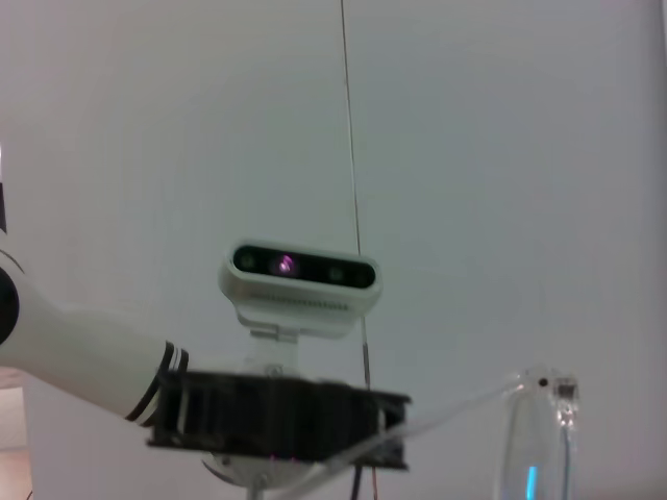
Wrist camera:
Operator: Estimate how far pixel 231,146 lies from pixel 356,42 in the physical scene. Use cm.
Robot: 17.8 cm
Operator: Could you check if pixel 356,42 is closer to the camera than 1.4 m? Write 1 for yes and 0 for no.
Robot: 1
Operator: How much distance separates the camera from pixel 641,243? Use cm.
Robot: 70.6 cm
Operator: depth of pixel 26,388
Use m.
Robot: 0.699 m
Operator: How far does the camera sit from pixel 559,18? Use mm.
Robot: 682 mm
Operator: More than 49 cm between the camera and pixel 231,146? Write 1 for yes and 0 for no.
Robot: 1
